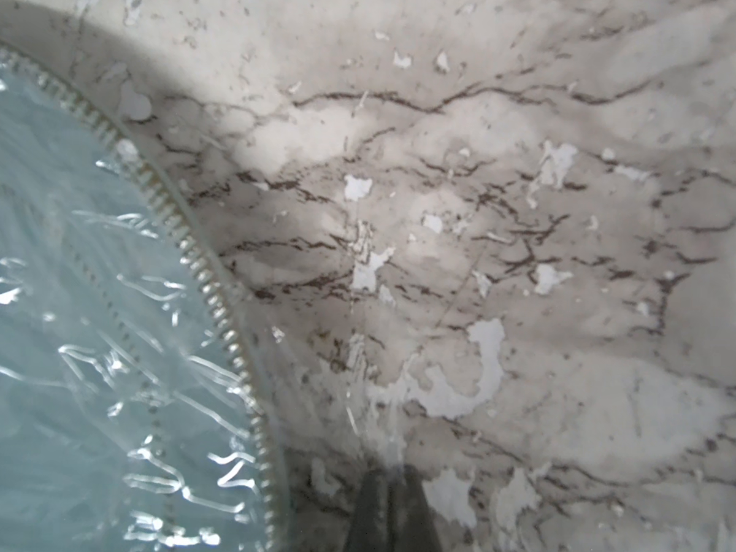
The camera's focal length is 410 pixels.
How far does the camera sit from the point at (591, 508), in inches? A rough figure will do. 4
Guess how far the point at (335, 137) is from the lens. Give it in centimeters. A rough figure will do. 10
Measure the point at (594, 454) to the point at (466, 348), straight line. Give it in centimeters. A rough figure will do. 4
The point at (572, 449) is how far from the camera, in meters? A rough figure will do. 0.10
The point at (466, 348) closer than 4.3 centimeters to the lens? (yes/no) No.
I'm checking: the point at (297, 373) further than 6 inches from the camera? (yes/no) No.
